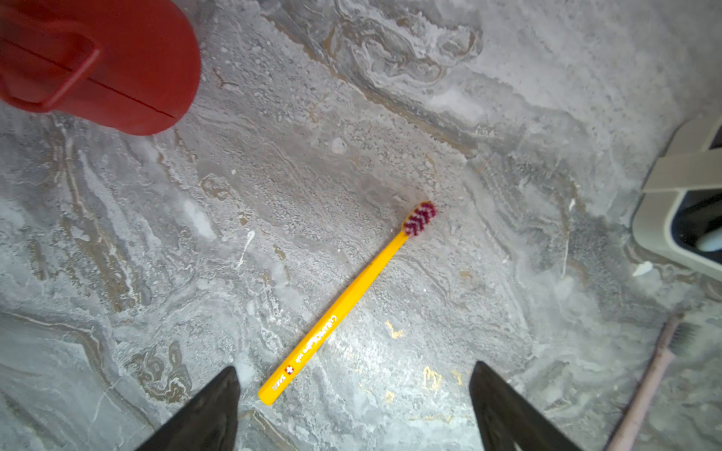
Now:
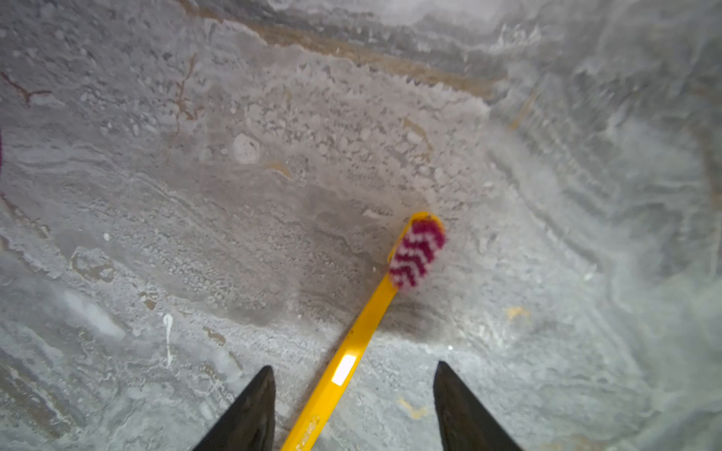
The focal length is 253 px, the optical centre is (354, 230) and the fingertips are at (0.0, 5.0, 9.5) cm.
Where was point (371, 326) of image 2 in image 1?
[382, 265]
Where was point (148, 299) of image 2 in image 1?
[243, 217]
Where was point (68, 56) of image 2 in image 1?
[257, 72]
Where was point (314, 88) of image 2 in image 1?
[384, 127]
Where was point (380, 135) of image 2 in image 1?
[412, 158]
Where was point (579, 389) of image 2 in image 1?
[493, 333]
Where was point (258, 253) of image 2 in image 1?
[326, 204]
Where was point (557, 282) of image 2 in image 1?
[488, 261]
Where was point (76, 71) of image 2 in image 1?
[258, 80]
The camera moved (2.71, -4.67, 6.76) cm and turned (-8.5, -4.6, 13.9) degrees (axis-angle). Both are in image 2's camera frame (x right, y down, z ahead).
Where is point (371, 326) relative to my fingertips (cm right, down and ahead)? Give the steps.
Same point in image 1: (382, 265)
Lens distortion: small
Corrected for the turn = (382, 265) rotated by (8.5, 4.6, -13.9) degrees = (405, 218)
Parallax in y = 218 − 326 = -108 px
Pixels from centre = 218 − 230 = -12 px
Depth = (focal length × move down − pixels from centre × move ahead) / parallax = (253 × (-4.67) − (-12) × 6.76) / (-108) = (-1181.51 − (-81.12)) / (-108) = -1100.39 / (-108) = 10.2 cm
Right of the camera ≈ 0.7 cm
Down from the camera ≈ 3.6 cm
Offset = (right, down, depth) − fingertips = (0.7, 3.6, 10.2) − (0.0, 5.0, 9.5) = (0.7, -1.4, 0.7) cm
Between the fingers? maybe
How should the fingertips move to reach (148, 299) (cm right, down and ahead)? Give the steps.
Same point in image 1: (243, 217)
Lens distortion: small
Corrected for the turn = (243, 217) rotated by (8.5, 4.6, -13.9) degrees = (261, 205)
Parallax in x = 261 − 148 = 113 px
Pixels from centre = 261 − 354 = -93 px
Depth = (focal length × move right − pixels from centre × move ahead) / parallax = (253 × 2.71 − (-93) × 6.76) / 113 = (685.63 − (-628.68)) / 113 = 1314.31 / 113 = 11.6 cm
Right of the camera ≈ -9.4 cm
Down from the camera ≈ 3.0 cm
Offset = (right, down, depth) − fingertips = (-9.4, 3.0, 11.6) − (0.0, 5.0, 9.5) = (-9.4, -2.0, 2.1) cm
Between the fingers? no
